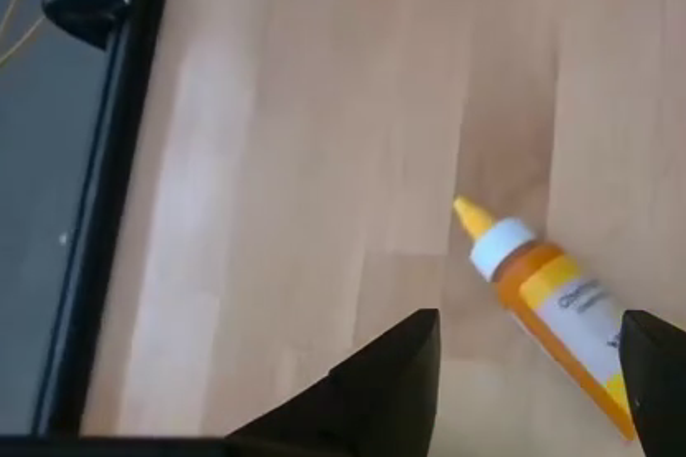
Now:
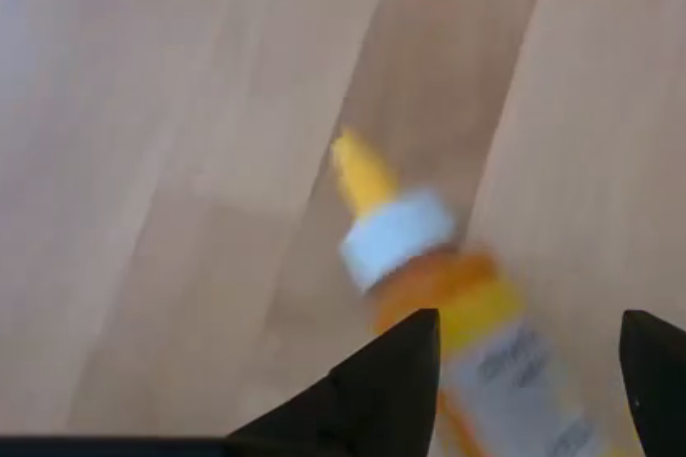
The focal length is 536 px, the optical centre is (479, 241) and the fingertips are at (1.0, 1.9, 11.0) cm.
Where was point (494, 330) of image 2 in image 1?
[564, 283]
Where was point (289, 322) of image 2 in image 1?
[453, 314]
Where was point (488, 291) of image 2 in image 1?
[559, 262]
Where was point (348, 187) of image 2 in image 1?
[466, 226]
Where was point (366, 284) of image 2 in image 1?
[489, 277]
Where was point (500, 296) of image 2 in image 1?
[567, 264]
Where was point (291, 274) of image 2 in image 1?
[448, 286]
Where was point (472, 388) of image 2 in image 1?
[556, 316]
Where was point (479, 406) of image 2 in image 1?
[559, 324]
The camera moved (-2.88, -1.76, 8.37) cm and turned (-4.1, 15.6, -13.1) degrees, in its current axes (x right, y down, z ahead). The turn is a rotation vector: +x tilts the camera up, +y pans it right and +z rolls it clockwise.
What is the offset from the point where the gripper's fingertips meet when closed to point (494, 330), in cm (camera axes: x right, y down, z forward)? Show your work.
Same point in image 1: (564, 283)
Lens distortion: small
With the camera's turn undone = (564, 283) rotated by (4.1, -15.6, 13.1) degrees = (411, 246)
Parallax in y = 246 - 330 = -84 px
Pixels from centre = 246 - 241 = 5 px
Depth = (focal length * move down - pixels from centre * move ahead) / parallax = (536 * (-1.76) - 5 * 8.37) / (-84) = (-943.36 - 41.85) / (-84) = -985.21 / (-84) = 11.7 cm
Right of the camera = (x - centre x) * depth / focal length = (494 - 479) * 11.7 / 536 = 0.3 cm
Down from the camera = (y - centre y) * depth / focal length = (330 - 241) * 11.7 / 536 = 1.9 cm
From the fingertips = (right, down, depth) - fingertips = (0.3, 1.9, 11.7) - (1.0, 1.9, 11.0) = (-0.7, 0.0, 0.7) cm
Would closing now pinch that exact spot? maybe
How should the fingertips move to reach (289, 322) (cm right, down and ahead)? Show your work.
Same point in image 1: (453, 314)
Lens distortion: small
With the camera's turn undone = (453, 314) rotated by (4.1, -15.6, 13.1) degrees = (290, 253)
Parallax in y = 253 - 322 = -69 px
Pixels from centre = 253 - 241 = 12 px
Depth = (focal length * move down - pixels from centre * move ahead) / parallax = (536 * (-1.76) - 12 * 8.37) / (-69) = (-943.36 - 100.44) / (-69) = -1043.8 / (-69) = 15.1 cm
Right of the camera = (x - centre x) * depth / focal length = (289 - 479) * 15.1 / 536 = -5.4 cm
Down from the camera = (y - centre y) * depth / focal length = (322 - 241) * 15.1 / 536 = 2.3 cm
From the fingertips = (right, down, depth) - fingertips = (-5.4, 2.3, 15.1) - (1.0, 1.9, 11.0) = (-6.4, 0.4, 4.1) cm
Would closing now pinch that exact spot? no
